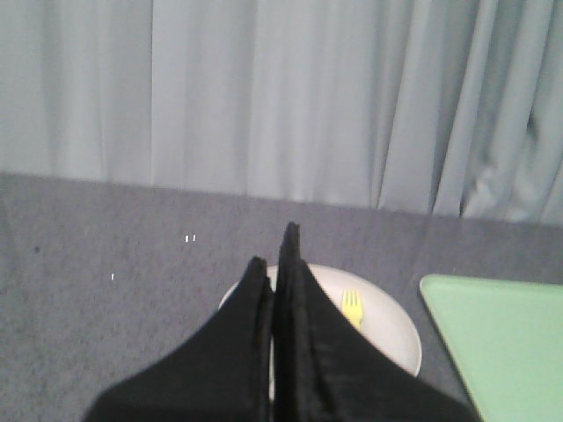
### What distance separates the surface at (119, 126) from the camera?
0.776 metres.

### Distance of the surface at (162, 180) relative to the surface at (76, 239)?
0.219 metres.

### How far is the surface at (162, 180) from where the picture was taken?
0.826 metres.

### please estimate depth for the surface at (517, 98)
0.759 metres.

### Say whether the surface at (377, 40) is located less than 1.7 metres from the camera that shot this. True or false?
True.

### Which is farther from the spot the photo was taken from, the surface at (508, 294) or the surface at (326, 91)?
The surface at (326, 91).

